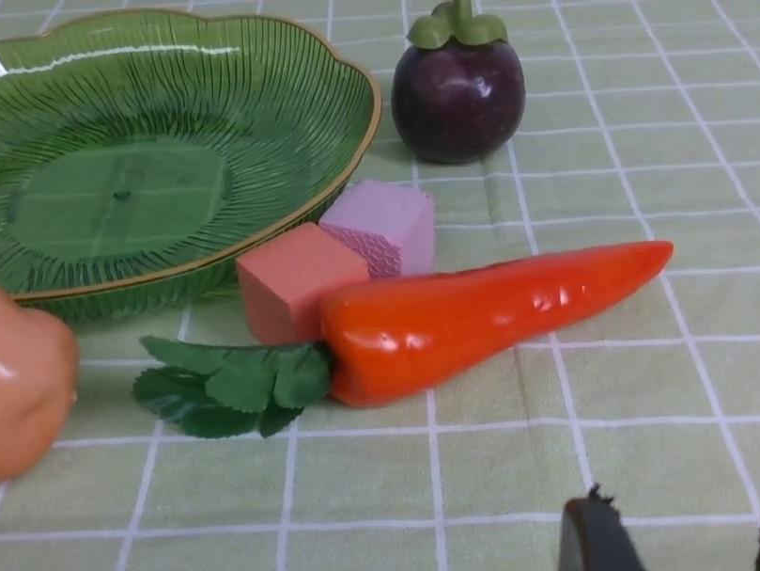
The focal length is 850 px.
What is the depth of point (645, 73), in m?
0.467
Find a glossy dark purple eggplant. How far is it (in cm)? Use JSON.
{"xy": [458, 97], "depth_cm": 38.1}
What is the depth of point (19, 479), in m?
0.287
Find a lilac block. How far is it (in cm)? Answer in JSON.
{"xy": [379, 219], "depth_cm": 32.2}
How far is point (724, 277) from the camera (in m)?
0.337
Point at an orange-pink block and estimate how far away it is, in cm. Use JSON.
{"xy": [300, 266], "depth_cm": 30.2}
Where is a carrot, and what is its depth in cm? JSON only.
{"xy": [416, 327], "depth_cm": 28.2}
